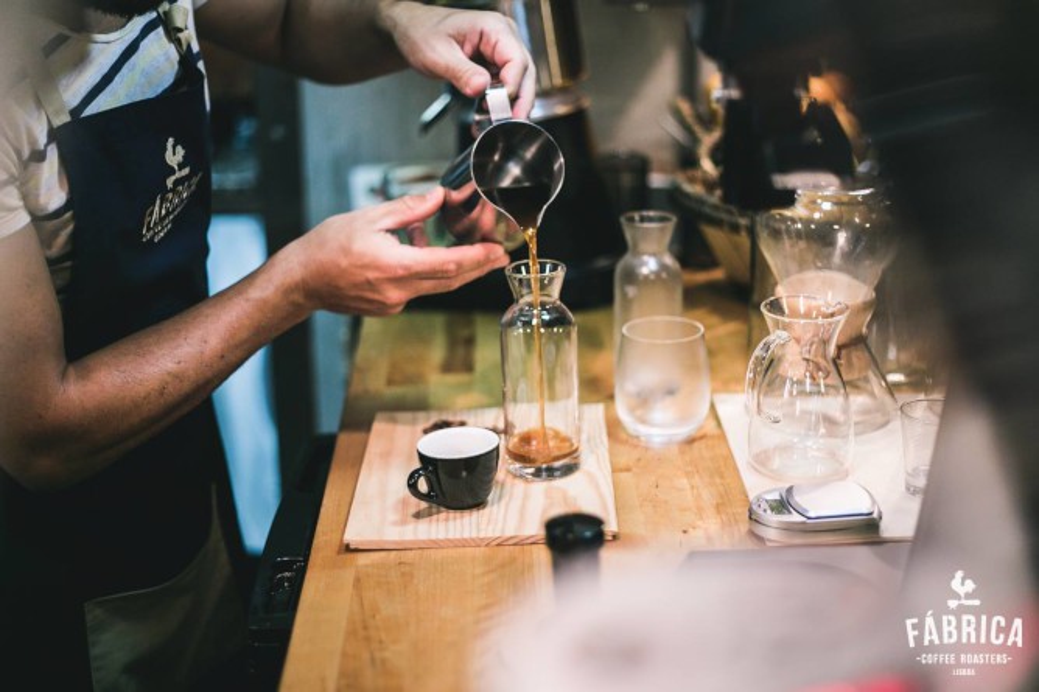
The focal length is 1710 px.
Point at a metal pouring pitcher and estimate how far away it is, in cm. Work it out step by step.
Position in the image: (501, 178)
Endpoints: (475, 241), (524, 120)
Span in pixels = sqrt((524 - 475)**2 + (241 - 120)**2) = 131 px
True span ~ 10.0 cm
Depth = focal length * true span / span in pixels = 1710 * 10.0 / 131 = 130.5 cm
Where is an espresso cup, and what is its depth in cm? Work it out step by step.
Position in the image: (456, 467)
Endpoints: (416, 496), (496, 436)
Span in pixels = sqrt((496 - 416)**2 + (496 - 436)**2) = 100 px
True span ~ 7.3 cm
Depth = focal length * true span / span in pixels = 1710 * 7.3 / 100 = 124.8 cm
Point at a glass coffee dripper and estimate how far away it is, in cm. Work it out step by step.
Position in the image: (839, 272)
Endpoints: (814, 192), (879, 428)
Span in pixels = sqrt((879 - 814)**2 + (428 - 192)**2) = 245 px
True span ~ 20.0 cm
Depth = focal length * true span / span in pixels = 1710 * 20.0 / 245 = 139.6 cm
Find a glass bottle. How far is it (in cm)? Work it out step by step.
Position in the image: (540, 375)
Endpoints: (538, 260), (545, 479)
Span in pixels = sqrt((545 - 538)**2 + (479 - 260)**2) = 219 px
True span ~ 17.2 cm
Depth = focal length * true span / span in pixels = 1710 * 17.2 / 219 = 134.3 cm
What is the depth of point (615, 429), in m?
1.40
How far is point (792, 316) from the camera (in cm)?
128.0
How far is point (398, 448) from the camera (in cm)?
136.1
